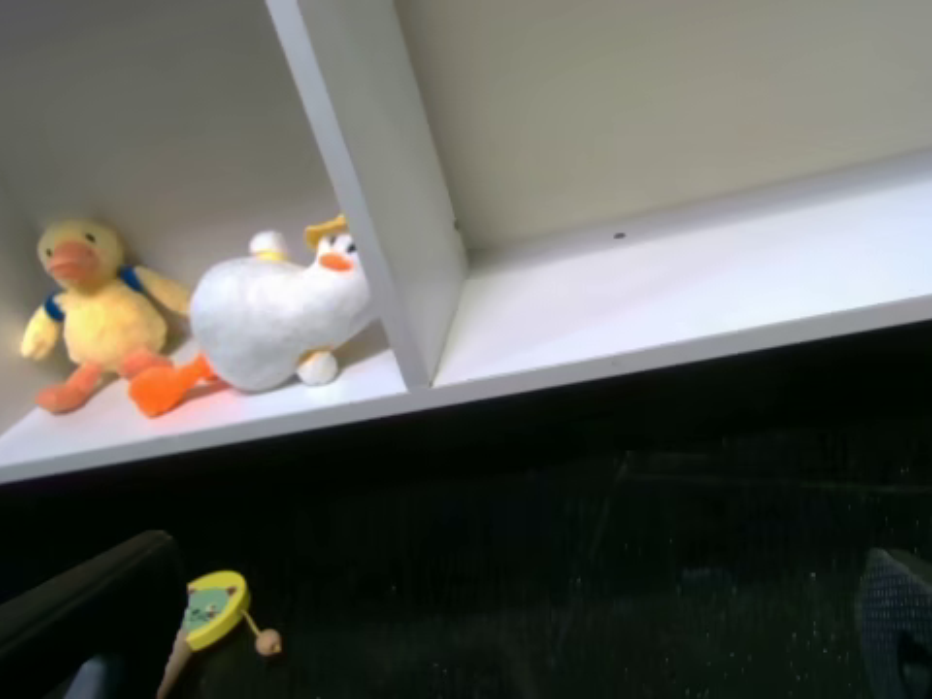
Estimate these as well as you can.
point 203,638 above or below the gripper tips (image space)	below
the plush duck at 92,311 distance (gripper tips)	431mm
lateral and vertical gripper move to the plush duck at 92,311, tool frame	left: 275mm, then down: 104mm
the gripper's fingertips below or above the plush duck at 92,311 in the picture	below
